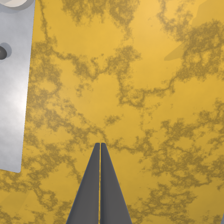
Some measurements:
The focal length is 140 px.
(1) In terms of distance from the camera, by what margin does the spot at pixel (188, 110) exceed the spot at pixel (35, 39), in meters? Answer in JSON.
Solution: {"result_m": 0.072}
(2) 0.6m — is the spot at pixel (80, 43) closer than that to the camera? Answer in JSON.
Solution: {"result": true}
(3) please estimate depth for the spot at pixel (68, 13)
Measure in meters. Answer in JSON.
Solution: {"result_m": 0.259}
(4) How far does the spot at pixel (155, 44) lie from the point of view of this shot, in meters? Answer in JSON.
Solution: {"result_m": 0.287}
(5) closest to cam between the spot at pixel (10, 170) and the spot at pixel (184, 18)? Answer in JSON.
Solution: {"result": "spot at pixel (184, 18)"}
